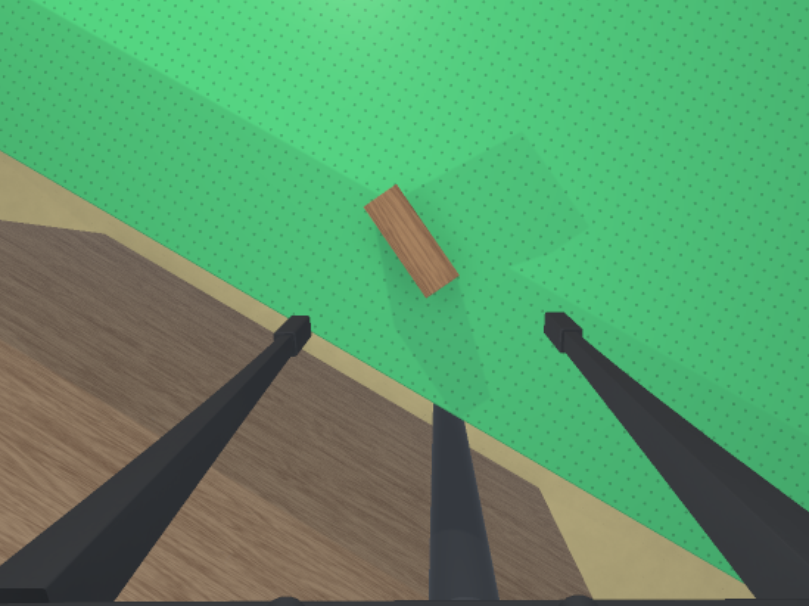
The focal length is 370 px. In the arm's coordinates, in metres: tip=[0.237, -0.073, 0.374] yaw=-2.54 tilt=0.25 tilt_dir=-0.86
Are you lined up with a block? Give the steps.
Block: pixel (411, 241)
Where the gripper would land: (432, 294)
Gap right in the image: about -0.019 m
Gap up in the image: about 0.058 m
Image right, in the arm's axes = (cos(yaw), sin(yaw)) = (cos(-2.54), sin(-2.54)) = (-0.824, -0.566)
Image up, in the arm's axes = (-sin(yaw), cos(yaw)) = (0.566, -0.824)
Move = gap right * image right + gap up * image up = -0.019 * (-0.824, -0.566) + 0.058 * (0.566, -0.824) = (0.048, -0.037) m
New position = tip + move = (0.237, -0.073) + (0.048, -0.037) = (0.285, -0.110) m
Distance to move = sqrt(0.048^2 + (-0.037)^2) = 0.061 m
Lined up (within 0.02 m)? 0.061 >= 0.02, so no
